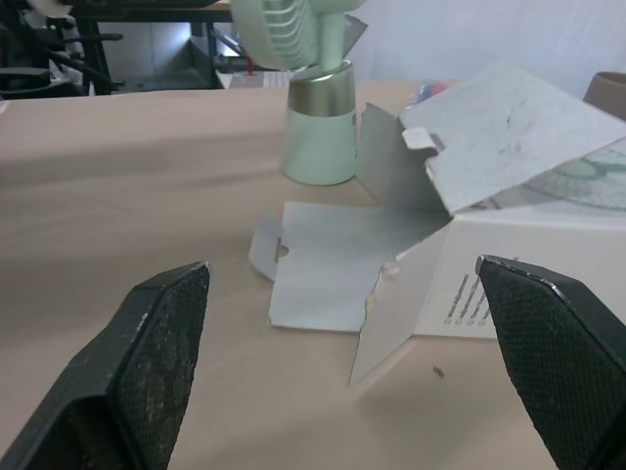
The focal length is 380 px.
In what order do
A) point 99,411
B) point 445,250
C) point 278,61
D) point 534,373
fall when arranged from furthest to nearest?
1. point 278,61
2. point 445,250
3. point 534,373
4. point 99,411

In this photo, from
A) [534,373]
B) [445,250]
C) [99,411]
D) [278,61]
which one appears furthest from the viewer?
[278,61]

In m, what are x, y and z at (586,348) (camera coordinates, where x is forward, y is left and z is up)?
(0.063, -0.045, -0.017)

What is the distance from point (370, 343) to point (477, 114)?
0.16 meters

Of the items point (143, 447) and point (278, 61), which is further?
point (278, 61)

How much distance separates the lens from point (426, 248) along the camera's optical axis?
17.8cm

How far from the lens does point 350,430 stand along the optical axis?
181mm

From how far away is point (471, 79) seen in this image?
280 mm

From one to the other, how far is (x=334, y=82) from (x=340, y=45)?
0.03m

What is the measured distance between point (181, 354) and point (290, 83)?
0.32m

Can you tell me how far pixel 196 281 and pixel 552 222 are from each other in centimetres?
17.3

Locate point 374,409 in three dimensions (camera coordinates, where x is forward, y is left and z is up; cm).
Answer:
(19.1, -3.0, -8.3)

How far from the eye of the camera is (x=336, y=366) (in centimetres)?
21.1

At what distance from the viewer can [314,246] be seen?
299 millimetres

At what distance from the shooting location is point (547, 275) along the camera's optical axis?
77 mm

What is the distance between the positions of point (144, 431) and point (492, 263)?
83 mm

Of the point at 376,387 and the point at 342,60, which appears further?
the point at 342,60

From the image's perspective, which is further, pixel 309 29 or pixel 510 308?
pixel 309 29

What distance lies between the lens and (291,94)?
352 millimetres

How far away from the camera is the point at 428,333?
22.4 cm

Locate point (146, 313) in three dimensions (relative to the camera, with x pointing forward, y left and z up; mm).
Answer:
(67, 29, -13)

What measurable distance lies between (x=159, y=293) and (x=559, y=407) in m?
0.08

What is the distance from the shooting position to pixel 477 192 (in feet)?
0.61
